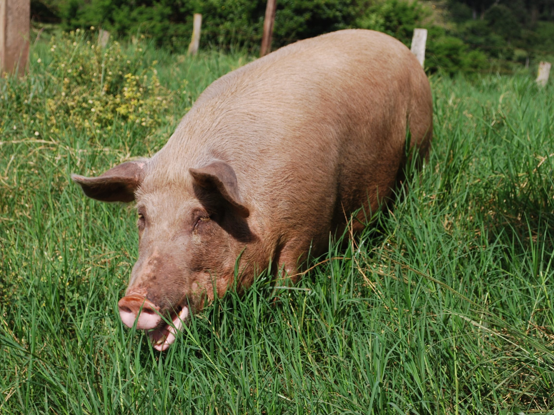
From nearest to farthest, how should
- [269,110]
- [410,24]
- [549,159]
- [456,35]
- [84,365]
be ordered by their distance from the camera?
[84,365], [269,110], [549,159], [410,24], [456,35]

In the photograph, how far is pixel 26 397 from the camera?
230 cm

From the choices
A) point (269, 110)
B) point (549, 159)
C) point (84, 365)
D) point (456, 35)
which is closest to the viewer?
point (84, 365)

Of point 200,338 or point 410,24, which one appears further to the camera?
point 410,24

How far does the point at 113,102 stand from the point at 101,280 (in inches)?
98.4

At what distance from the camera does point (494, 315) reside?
2351 millimetres

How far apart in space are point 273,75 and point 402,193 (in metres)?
1.48

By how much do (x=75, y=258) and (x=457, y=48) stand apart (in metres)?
16.4

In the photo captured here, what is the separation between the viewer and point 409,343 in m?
2.36

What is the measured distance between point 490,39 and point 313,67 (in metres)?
37.0

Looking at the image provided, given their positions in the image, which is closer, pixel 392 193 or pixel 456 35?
pixel 392 193

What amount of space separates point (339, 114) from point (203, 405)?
1.87 meters

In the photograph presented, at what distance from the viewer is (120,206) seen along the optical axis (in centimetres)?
384

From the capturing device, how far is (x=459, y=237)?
3421 mm

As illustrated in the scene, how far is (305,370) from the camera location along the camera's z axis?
8.29 feet

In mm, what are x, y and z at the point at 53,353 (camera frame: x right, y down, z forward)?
(-1038, 678, 2621)

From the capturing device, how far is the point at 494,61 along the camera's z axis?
1519cm

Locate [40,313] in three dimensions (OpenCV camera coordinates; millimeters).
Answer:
(-1154, 517, 2760)

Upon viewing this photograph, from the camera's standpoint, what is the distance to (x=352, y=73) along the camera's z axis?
3617 mm

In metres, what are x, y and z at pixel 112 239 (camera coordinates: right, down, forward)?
(-1.03, 0.20, 3.53)

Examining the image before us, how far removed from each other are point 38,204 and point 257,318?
6.23ft

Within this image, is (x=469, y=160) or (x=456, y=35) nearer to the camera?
(x=469, y=160)

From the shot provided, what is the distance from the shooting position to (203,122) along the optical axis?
3125 mm
